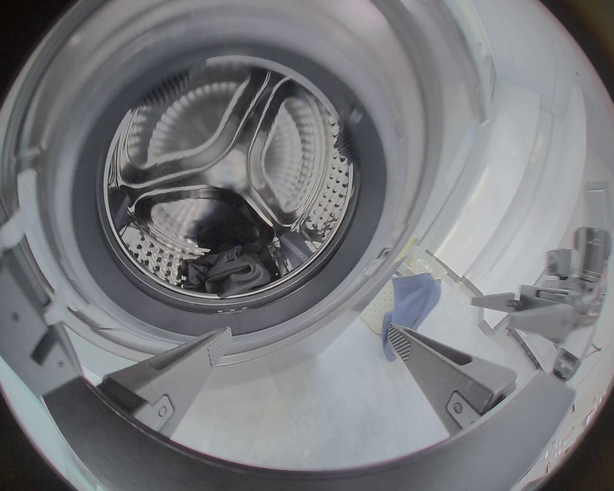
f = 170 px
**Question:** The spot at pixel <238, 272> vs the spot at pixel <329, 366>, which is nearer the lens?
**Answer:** The spot at pixel <238, 272>.

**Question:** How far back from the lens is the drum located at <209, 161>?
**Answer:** Around 28.8 centimeters.

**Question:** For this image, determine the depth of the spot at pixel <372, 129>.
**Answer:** Around 11.5 centimeters.

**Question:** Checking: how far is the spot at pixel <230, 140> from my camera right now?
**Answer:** Around 28.2 centimeters.

